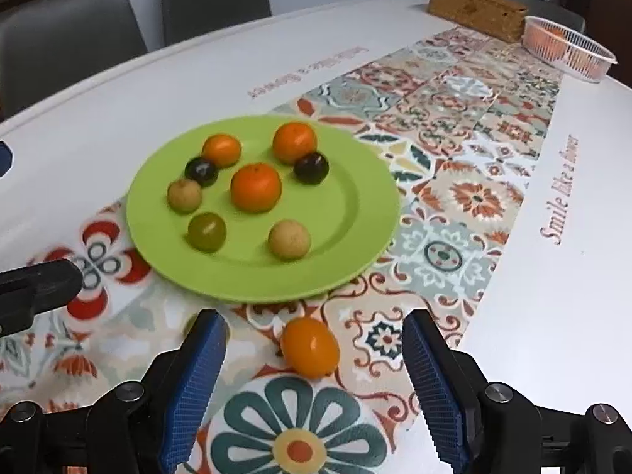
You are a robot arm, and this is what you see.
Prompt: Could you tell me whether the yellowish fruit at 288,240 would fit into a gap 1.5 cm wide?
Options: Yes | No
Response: No

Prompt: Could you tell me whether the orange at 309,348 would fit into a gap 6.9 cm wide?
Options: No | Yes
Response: Yes

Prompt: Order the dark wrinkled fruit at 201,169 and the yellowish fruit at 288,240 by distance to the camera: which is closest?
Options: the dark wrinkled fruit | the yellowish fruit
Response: the yellowish fruit

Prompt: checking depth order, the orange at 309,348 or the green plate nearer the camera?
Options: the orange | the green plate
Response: the orange

